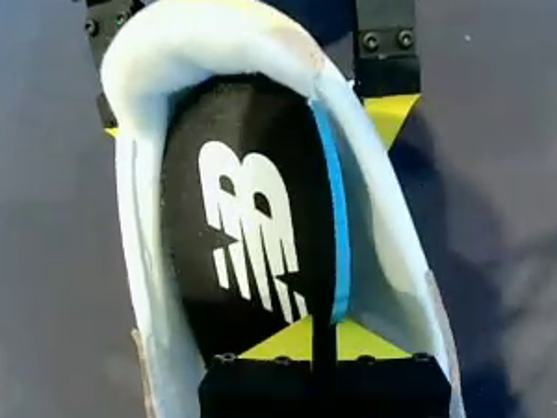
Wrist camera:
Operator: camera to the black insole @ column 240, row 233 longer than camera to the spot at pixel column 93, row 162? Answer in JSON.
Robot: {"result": false}
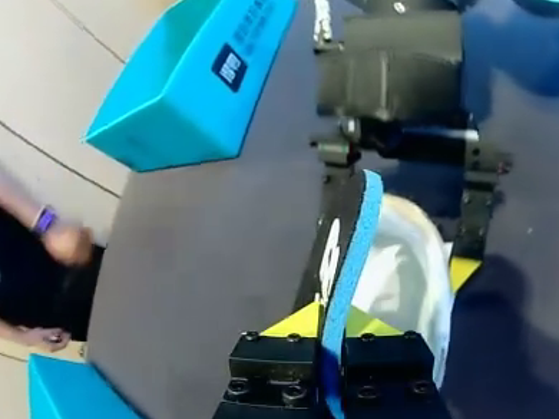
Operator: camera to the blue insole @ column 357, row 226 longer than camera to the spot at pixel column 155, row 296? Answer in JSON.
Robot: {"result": false}
